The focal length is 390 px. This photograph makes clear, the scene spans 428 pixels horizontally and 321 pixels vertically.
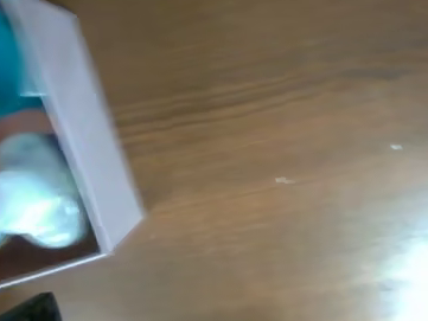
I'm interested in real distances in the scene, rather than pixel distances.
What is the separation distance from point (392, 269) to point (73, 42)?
35.1 centimetres

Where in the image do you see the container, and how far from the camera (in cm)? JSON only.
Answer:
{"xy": [94, 163], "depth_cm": 30.0}

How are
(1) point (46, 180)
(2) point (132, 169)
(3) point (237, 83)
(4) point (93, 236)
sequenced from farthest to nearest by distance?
1. (2) point (132, 169)
2. (3) point (237, 83)
3. (4) point (93, 236)
4. (1) point (46, 180)

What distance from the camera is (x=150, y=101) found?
350 mm

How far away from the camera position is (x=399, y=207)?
13.40 inches

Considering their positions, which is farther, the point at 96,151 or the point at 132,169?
the point at 132,169

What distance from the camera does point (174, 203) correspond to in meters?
0.363

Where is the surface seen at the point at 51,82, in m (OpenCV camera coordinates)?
(-0.111, -0.054, 0.274)

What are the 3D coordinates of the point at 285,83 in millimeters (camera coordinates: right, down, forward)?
(63, -67, 335)

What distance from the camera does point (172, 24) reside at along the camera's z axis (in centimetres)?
33.8

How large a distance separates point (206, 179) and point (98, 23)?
16.6 cm

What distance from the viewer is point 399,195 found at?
339 mm

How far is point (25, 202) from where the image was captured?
23.4 centimetres

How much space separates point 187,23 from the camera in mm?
336

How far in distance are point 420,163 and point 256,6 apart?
0.658 feet

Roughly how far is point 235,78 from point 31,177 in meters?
0.181

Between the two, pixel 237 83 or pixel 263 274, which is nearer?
pixel 237 83

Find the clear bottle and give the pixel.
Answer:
[4,203]

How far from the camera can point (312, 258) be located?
1.171 ft
